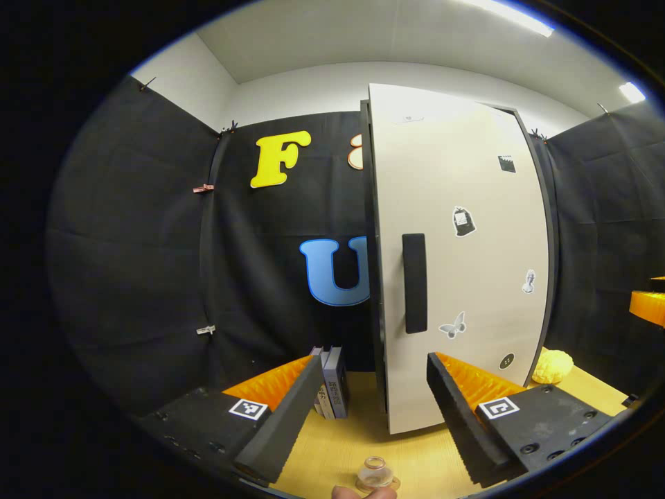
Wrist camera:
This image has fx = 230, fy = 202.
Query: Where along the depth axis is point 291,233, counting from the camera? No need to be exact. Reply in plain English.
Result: Somewhere near 90 cm.
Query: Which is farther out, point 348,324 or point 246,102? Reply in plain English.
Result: My answer is point 246,102.
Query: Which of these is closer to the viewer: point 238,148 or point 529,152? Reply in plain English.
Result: Looks like point 529,152.
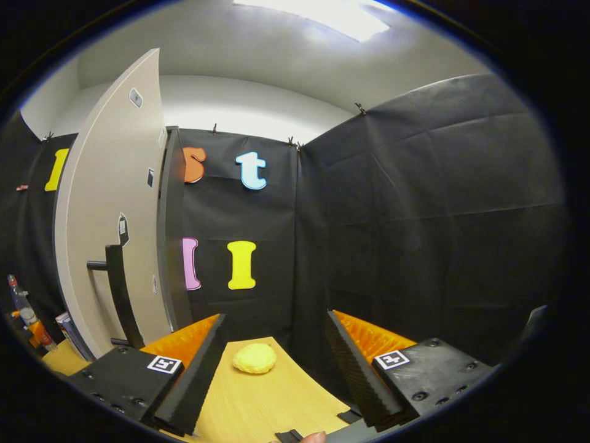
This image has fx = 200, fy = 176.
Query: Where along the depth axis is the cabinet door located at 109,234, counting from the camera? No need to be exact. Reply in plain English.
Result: Somewhere near 15 cm.
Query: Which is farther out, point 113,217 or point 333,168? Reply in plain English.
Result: My answer is point 333,168.
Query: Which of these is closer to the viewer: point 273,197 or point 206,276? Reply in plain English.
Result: Looks like point 206,276.
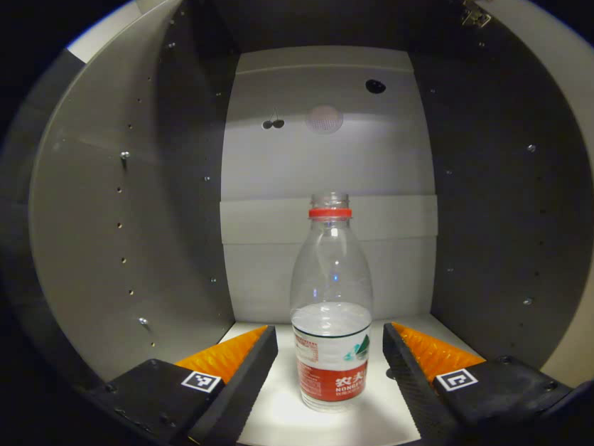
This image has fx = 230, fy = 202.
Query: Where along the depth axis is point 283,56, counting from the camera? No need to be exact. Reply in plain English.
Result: Somewhere near 34 cm.
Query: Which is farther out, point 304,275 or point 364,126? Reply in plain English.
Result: My answer is point 364,126.
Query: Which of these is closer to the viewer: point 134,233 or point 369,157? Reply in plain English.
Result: Looks like point 134,233.
